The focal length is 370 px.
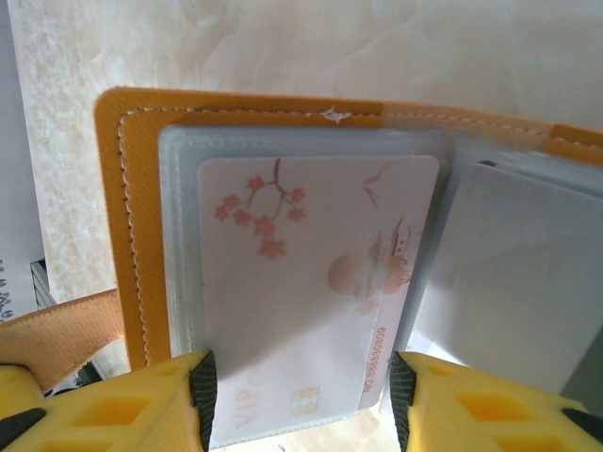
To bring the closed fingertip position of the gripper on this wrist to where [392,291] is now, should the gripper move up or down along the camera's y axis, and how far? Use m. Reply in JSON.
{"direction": "up", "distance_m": 0.020}

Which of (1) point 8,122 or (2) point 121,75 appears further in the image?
(1) point 8,122

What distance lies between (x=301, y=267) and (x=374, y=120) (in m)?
0.036

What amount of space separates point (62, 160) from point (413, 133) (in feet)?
1.218

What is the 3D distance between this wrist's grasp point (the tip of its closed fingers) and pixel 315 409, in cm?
2.3

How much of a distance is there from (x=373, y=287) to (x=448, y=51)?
66 mm

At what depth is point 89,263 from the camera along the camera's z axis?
0.357 m

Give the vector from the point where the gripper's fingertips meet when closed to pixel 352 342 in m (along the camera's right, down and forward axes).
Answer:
(0.013, -0.005, 0.006)

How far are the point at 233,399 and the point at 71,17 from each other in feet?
0.978

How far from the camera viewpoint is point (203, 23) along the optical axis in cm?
16.4

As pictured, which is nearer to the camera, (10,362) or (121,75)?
(10,362)

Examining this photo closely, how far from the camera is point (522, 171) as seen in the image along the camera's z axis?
0.074 metres

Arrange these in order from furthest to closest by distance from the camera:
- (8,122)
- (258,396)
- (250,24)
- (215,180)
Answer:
(8,122) → (250,24) → (258,396) → (215,180)

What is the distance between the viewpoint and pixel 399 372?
8.5cm

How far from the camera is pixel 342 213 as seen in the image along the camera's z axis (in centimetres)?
8.0

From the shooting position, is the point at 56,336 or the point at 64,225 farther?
the point at 64,225

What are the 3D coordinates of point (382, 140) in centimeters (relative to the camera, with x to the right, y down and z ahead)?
(1.7, -1.9, 7.7)

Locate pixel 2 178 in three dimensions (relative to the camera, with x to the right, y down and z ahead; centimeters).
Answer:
(-40.8, -7.1, 50.0)

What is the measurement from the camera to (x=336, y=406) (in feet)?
0.365

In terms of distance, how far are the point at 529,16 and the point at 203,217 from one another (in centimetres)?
8.6

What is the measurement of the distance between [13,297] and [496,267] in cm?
71.2

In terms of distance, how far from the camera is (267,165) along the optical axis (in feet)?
0.234

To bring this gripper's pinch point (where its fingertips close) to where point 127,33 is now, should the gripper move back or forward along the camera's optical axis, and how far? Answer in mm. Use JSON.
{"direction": "forward", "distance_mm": 119}

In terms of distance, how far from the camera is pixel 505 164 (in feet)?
0.253

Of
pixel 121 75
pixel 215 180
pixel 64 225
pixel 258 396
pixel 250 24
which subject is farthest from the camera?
pixel 64 225

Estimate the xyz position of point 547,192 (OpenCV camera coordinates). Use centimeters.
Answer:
(4.6, -0.7, 6.9)

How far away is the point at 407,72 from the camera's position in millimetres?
106
